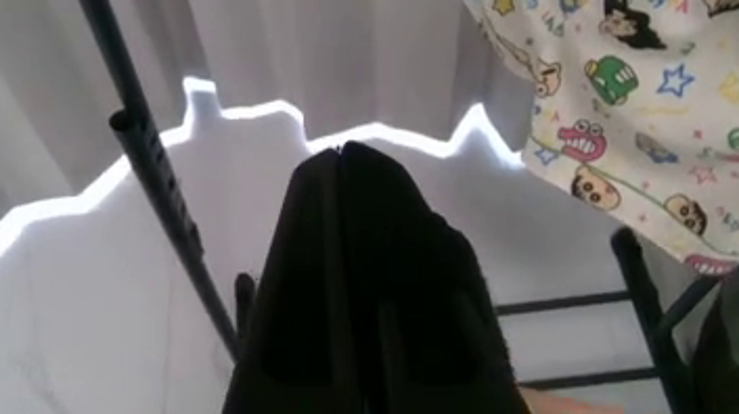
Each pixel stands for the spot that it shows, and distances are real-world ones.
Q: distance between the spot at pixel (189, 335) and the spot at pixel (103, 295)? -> 19 cm
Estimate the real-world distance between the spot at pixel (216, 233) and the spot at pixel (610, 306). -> 76 cm
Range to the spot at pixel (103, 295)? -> 129 cm
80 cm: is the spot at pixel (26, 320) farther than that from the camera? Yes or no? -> yes
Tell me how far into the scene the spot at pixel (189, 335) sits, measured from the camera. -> 127 cm
